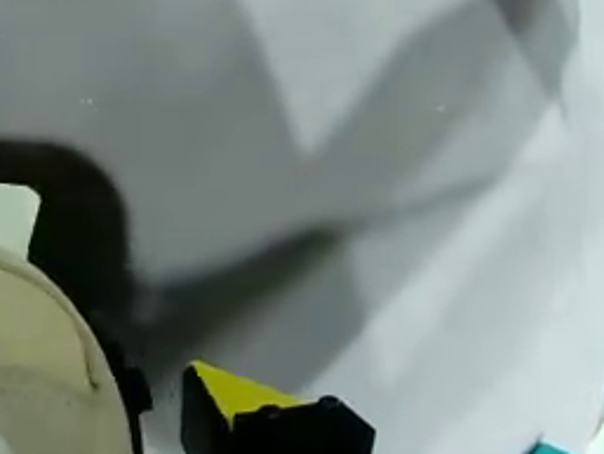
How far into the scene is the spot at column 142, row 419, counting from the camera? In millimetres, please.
about 167 millimetres
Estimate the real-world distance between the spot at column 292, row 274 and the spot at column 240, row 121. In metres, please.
about 0.063 metres
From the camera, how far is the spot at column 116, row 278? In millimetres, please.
about 154 millimetres
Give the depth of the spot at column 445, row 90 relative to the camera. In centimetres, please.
about 25.0 centimetres
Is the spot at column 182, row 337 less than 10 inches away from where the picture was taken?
yes
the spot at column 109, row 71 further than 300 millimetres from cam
no
